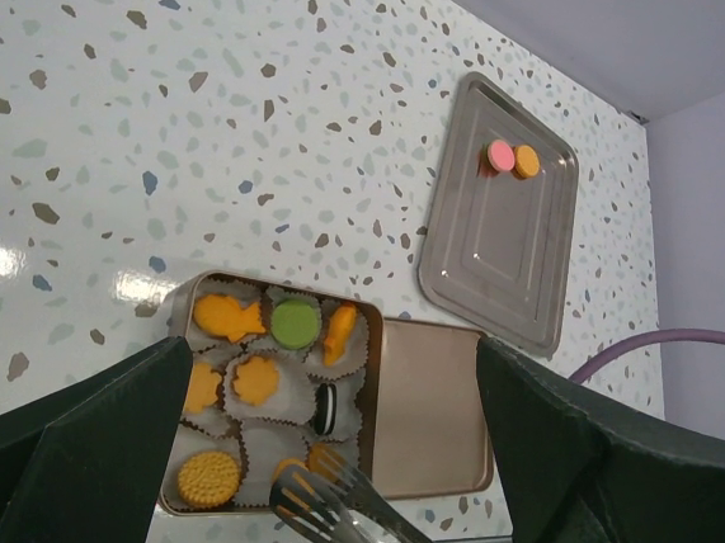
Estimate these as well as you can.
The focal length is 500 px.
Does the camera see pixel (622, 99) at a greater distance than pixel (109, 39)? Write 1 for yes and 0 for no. 1
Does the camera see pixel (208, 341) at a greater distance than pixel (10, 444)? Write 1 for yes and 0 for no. 1
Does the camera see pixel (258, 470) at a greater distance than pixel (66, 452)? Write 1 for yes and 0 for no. 1
